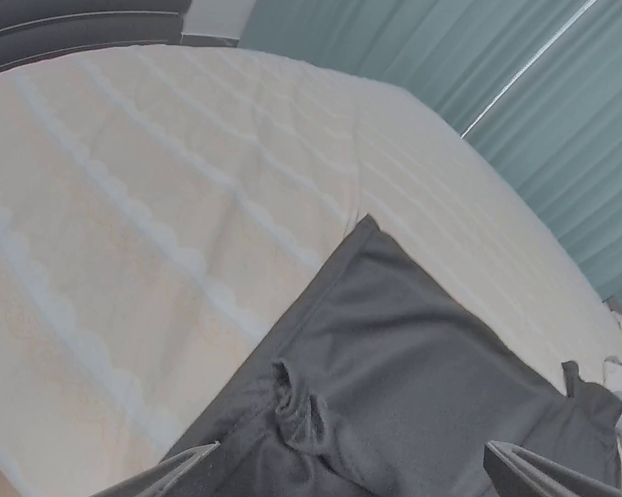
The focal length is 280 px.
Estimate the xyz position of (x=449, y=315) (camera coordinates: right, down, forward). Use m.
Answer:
(0.127, 0.058, 0.236)

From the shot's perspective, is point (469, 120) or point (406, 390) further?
point (469, 120)

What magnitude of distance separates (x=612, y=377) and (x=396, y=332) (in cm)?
64.6

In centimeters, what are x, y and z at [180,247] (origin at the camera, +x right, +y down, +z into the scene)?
(-8.5, -0.3, 18.2)

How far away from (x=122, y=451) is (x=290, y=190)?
9.28 inches

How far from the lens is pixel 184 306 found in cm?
15.8

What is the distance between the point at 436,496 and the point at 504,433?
0.350 feet

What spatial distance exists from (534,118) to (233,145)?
150.3 cm

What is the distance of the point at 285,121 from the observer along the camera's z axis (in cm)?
37.0

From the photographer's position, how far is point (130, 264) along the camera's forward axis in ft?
0.526

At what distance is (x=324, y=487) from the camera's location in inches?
4.38

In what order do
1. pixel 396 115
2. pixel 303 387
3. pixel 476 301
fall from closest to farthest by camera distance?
pixel 303 387 < pixel 476 301 < pixel 396 115

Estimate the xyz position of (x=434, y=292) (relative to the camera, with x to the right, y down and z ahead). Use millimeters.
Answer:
(115, 39, 249)

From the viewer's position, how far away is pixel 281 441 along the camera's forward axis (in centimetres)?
12.3

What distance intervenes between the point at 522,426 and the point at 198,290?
1.003 ft

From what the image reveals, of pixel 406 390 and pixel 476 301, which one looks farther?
pixel 476 301

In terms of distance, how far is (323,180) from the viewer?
0.310 meters

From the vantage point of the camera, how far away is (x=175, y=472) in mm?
63

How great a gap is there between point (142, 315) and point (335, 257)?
0.144m

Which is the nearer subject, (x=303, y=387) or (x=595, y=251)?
(x=303, y=387)

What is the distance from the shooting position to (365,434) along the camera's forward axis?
14.1 centimetres

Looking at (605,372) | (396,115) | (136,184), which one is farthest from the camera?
(396,115)

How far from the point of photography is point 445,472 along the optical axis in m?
0.138
